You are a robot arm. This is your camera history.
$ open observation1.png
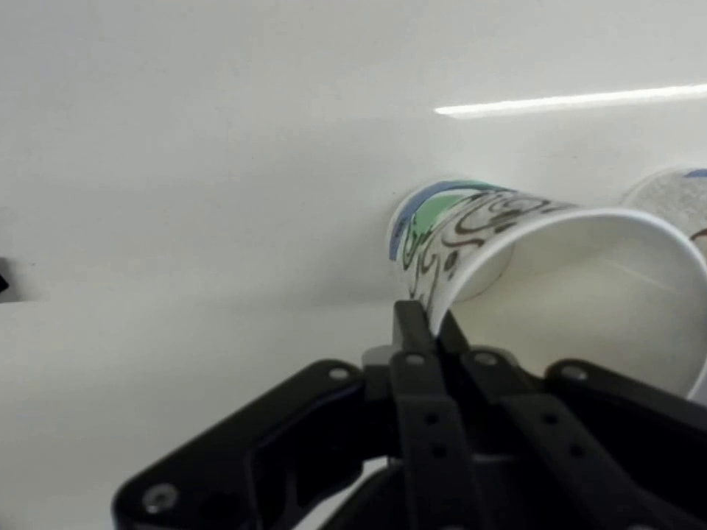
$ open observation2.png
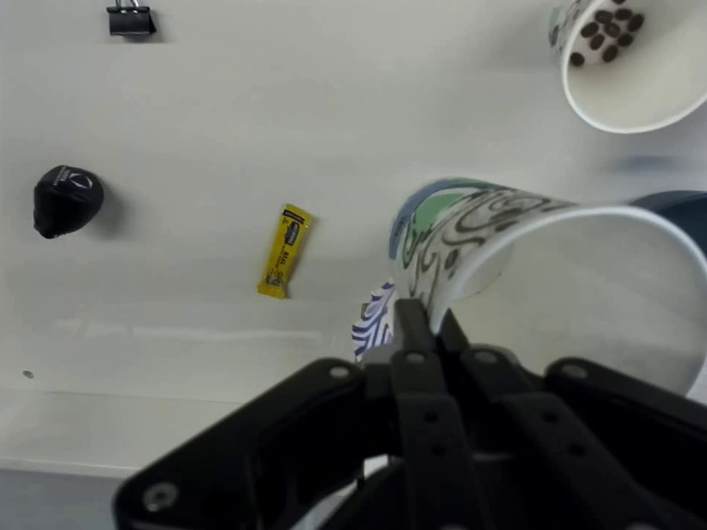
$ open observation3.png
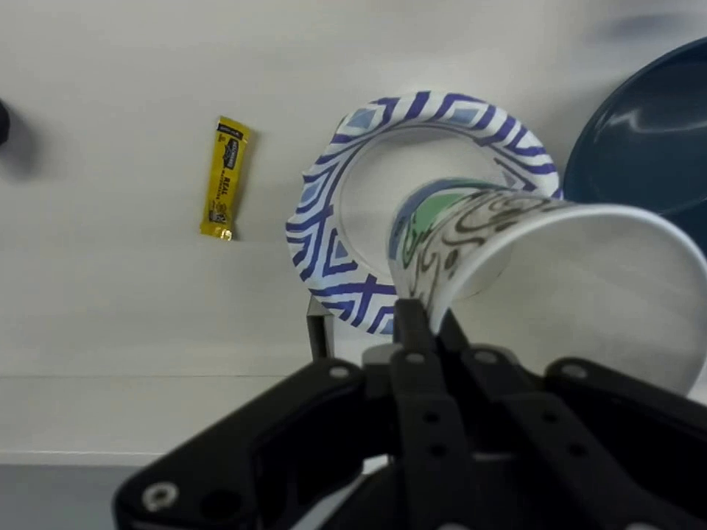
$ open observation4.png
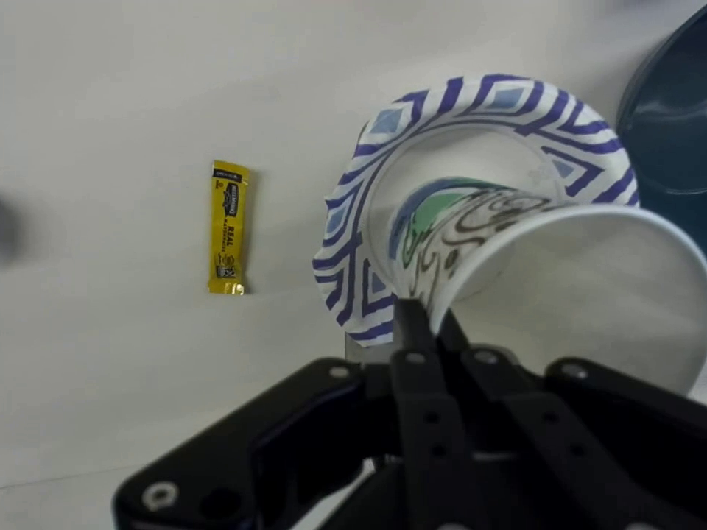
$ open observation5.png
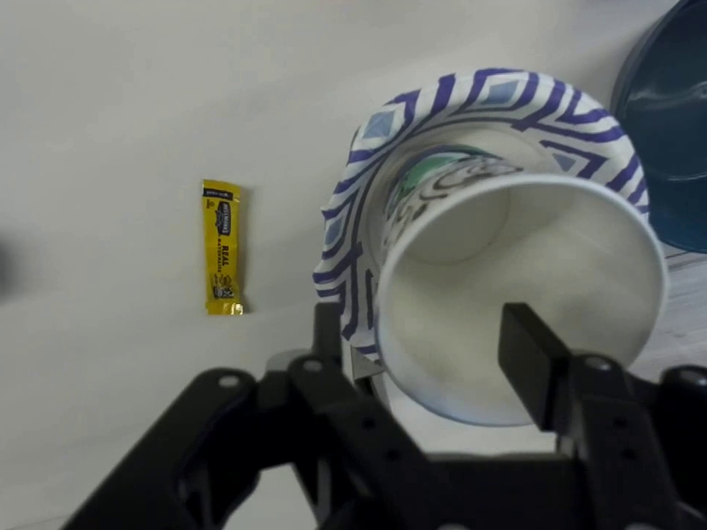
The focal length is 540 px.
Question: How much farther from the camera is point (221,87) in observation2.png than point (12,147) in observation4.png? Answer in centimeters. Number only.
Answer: 6.8

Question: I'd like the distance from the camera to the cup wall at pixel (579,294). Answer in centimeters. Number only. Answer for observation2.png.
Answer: 21.1

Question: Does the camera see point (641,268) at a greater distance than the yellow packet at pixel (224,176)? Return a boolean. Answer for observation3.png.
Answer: False

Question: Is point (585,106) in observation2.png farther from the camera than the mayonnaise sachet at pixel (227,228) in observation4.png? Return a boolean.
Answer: False

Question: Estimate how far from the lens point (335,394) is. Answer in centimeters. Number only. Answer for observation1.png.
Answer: 11.3

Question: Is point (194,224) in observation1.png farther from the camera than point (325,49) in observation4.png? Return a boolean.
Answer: False

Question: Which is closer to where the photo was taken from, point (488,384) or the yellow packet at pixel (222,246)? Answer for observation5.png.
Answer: point (488,384)

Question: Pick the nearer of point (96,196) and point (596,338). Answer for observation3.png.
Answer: point (596,338)

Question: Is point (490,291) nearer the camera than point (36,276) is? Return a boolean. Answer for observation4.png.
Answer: True

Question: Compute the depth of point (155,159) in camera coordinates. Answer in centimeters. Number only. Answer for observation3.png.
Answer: 44.6

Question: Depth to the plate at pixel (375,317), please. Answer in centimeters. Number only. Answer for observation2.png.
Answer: 37.4

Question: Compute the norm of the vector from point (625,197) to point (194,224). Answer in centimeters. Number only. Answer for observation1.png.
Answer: 20.3

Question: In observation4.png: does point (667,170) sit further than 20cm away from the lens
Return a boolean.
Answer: True

